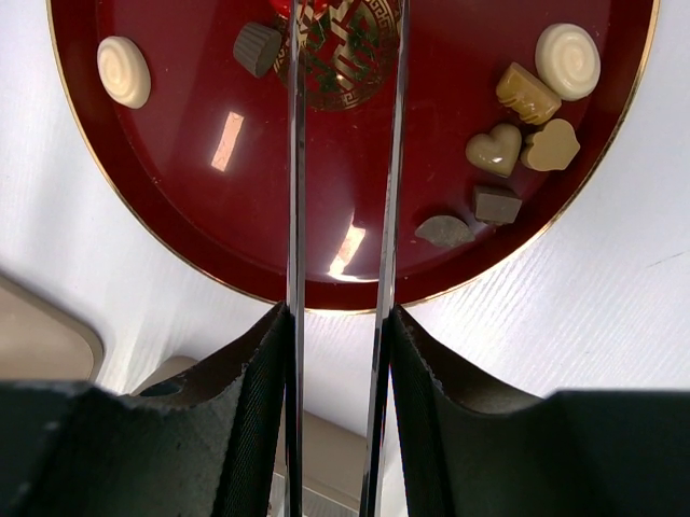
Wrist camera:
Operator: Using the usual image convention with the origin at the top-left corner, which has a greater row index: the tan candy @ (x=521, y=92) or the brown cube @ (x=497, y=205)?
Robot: the brown cube
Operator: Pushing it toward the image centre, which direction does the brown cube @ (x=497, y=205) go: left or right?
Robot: left
